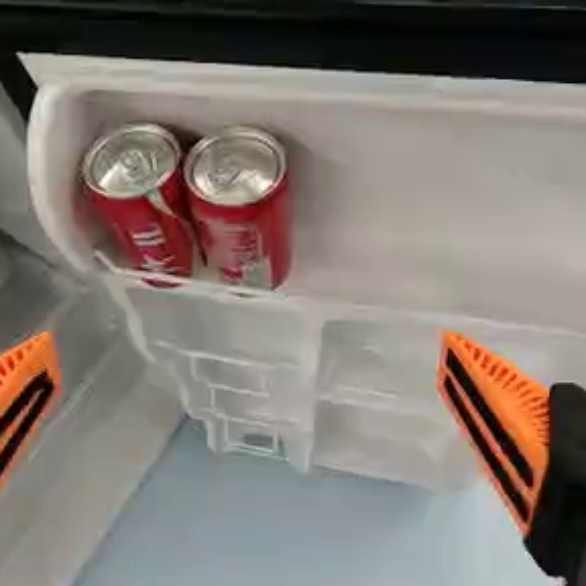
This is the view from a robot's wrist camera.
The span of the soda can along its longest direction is 9.3 cm.
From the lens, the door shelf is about 27.1 cm away.
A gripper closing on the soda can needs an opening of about 5.3 cm.
